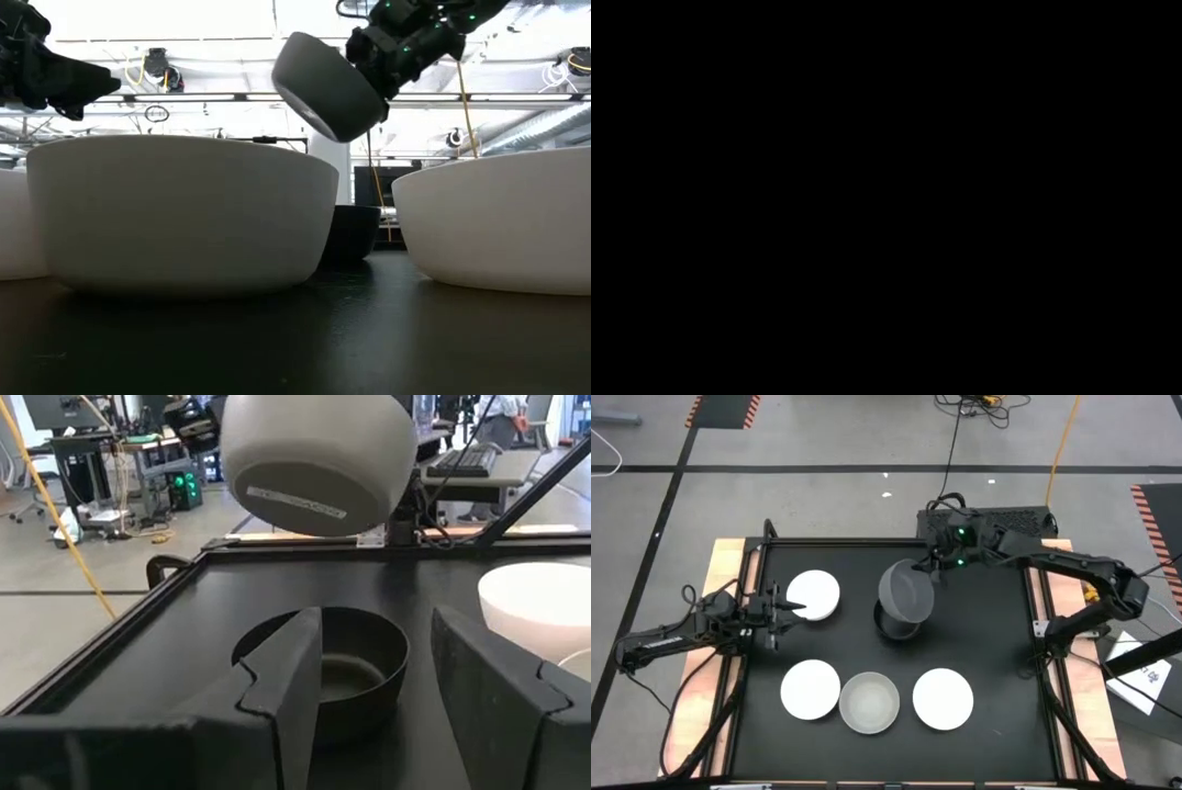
<question>how far is the black bowl at (343, 659) off the gripper centerline, left or right? Report lengths in inches.</question>
<answer>0.3 left</answer>
<question>In the picture from the camera on the wrist, what's the up/down difference between the black bowl at (343, 659) and the gripper's direction line? Report lengths in inches.</question>
<answer>8.2 down</answer>
<question>Still short of the black bowl at (343, 659) after the jaws advance 8 inches straight ahead? Return a boolean.</question>
<answer>true</answer>
